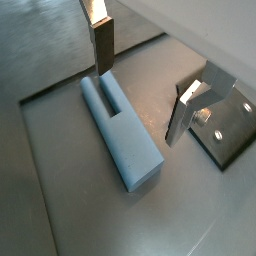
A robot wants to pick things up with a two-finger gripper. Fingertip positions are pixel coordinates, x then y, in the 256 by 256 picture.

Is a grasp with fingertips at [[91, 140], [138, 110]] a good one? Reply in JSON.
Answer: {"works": true}

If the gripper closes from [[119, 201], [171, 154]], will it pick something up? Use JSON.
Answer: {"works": false, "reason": "off_balance"}

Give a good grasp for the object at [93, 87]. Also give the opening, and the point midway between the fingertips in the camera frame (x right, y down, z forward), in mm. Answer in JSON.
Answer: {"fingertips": [[93, 138], [137, 111]], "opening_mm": 74, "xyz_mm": [-13, -6, 231]}

